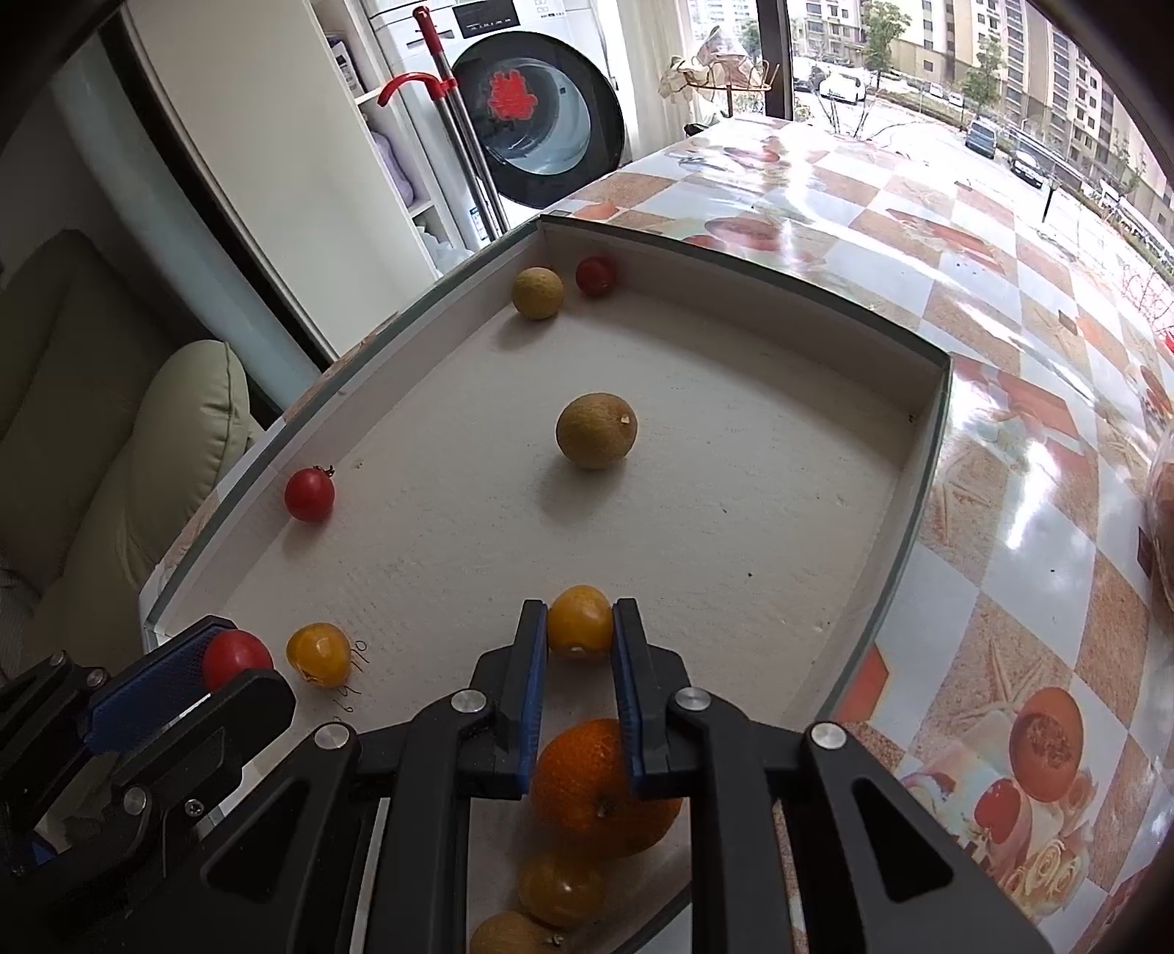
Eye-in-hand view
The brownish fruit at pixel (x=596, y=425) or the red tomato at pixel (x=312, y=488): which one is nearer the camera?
The brownish fruit
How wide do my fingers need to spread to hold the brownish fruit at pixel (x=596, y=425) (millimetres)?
26 millimetres
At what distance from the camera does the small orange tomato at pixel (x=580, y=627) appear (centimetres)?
11.2 centimetres
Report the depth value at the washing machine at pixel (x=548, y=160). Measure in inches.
32.5 inches
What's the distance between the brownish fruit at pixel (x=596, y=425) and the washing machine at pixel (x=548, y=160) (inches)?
40.6 inches
